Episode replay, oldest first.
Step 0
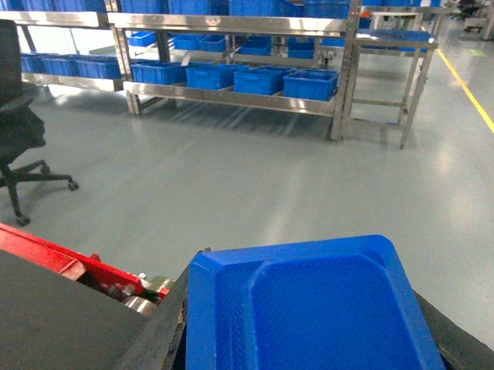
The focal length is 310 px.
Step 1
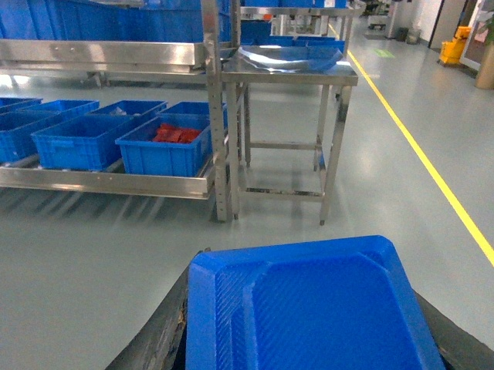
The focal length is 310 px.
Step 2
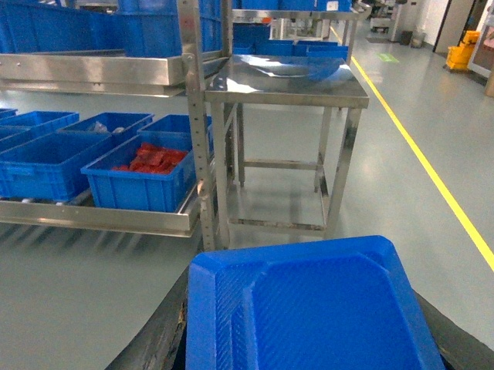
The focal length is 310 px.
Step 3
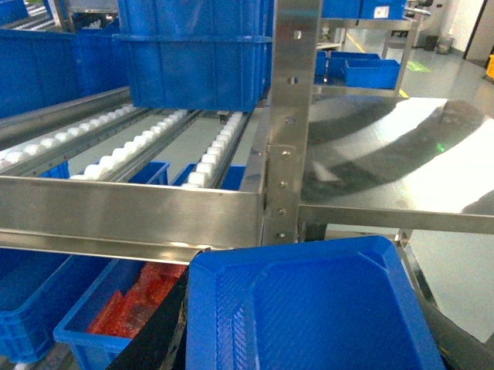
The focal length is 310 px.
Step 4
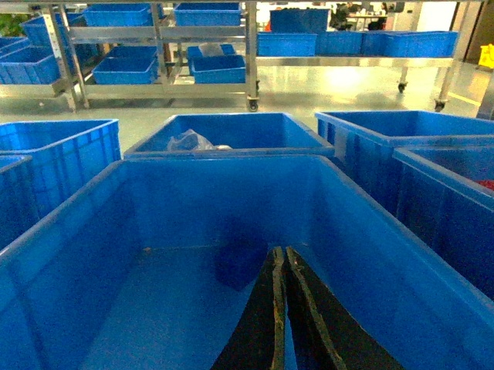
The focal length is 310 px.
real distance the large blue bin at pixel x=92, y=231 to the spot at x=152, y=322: 13 centimetres
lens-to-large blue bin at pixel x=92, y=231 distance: 35 centimetres
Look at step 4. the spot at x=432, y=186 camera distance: 42 centimetres
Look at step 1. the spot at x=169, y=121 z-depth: 174 centimetres
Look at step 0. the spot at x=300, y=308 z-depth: 6 centimetres
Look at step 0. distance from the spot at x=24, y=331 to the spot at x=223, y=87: 257 centimetres
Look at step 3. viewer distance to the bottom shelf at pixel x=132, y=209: 33 centimetres
